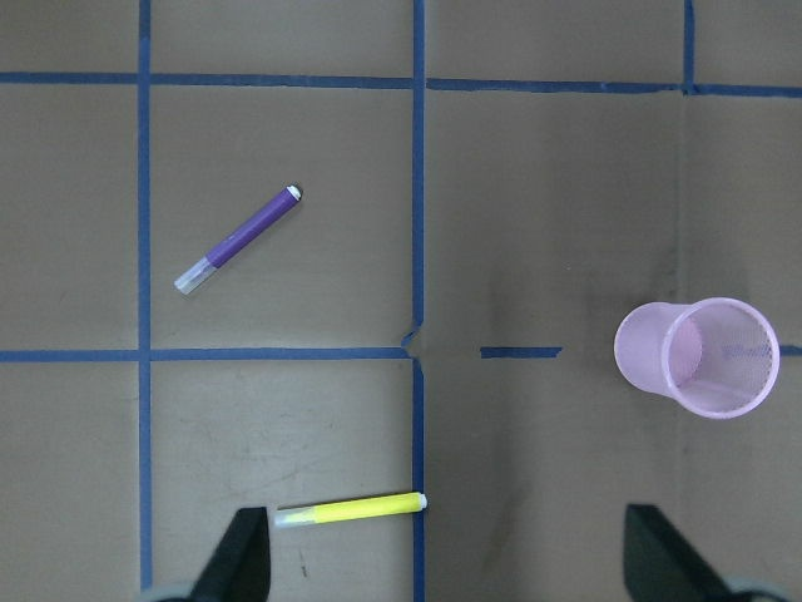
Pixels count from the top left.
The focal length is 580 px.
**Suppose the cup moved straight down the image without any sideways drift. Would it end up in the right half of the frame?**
Yes.

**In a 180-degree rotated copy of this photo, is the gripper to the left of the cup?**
No.

